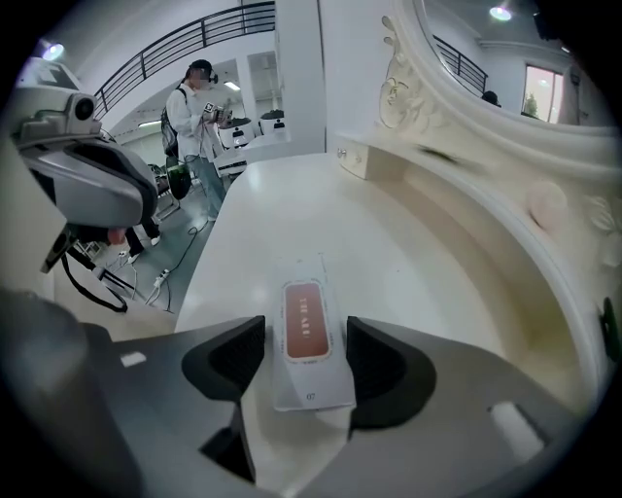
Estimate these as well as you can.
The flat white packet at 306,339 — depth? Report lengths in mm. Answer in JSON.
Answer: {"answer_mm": 89}
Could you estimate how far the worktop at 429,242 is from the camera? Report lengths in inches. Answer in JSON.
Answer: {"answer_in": 6}
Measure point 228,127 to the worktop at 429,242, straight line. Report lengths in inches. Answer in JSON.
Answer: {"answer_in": 92}
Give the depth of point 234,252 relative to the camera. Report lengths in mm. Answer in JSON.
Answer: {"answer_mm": 171}
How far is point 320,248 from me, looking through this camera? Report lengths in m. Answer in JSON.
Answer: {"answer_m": 0.16}
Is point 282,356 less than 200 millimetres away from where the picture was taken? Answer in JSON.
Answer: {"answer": true}
